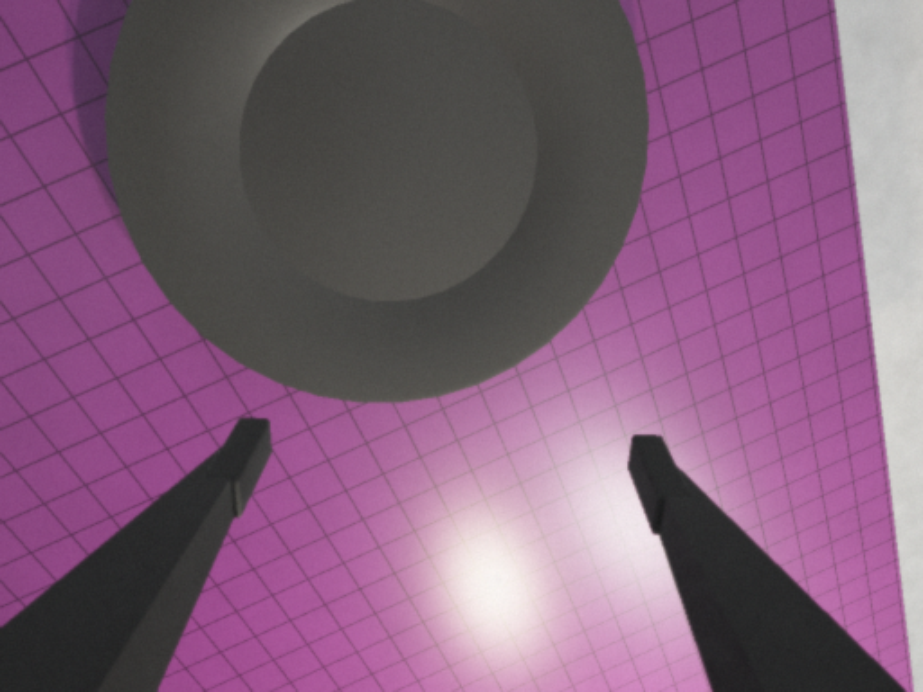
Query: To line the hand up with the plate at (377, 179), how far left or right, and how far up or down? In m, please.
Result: 0.036 to the left / 0.012 up
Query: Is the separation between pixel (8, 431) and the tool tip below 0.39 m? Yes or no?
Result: Yes
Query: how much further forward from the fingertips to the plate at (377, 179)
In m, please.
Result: 0.202
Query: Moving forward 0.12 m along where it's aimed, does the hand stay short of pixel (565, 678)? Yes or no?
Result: Yes
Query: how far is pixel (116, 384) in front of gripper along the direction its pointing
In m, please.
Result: 0.183
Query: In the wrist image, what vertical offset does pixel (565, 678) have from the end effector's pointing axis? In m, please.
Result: 0.318 down
